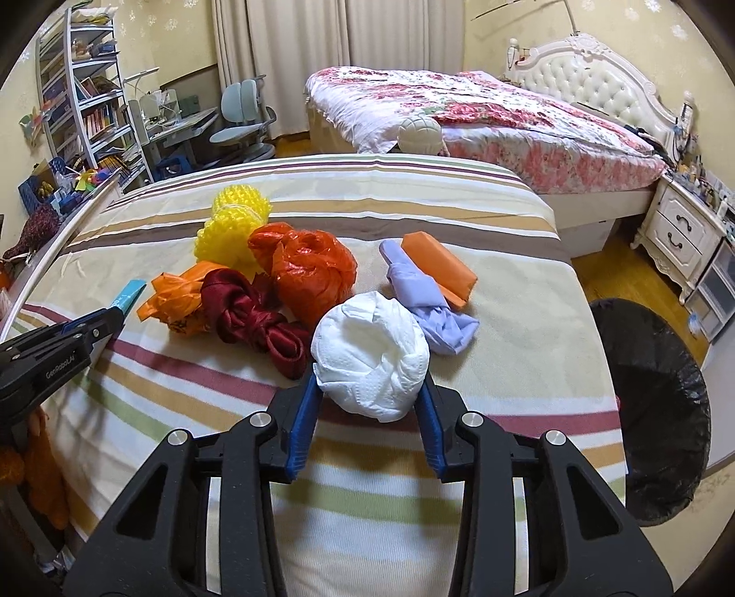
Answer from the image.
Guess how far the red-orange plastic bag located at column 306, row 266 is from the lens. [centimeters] 13.3 cm.
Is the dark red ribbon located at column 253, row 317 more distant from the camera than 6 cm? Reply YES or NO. YES.
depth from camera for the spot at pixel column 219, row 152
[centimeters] 214.3 cm.
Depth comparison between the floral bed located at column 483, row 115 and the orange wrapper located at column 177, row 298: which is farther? The floral bed.
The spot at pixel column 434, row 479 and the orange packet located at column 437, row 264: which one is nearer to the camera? The spot at pixel column 434, row 479.
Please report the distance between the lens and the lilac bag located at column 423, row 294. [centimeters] 14.1 cm.
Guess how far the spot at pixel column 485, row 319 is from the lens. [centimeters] 15.4 cm.
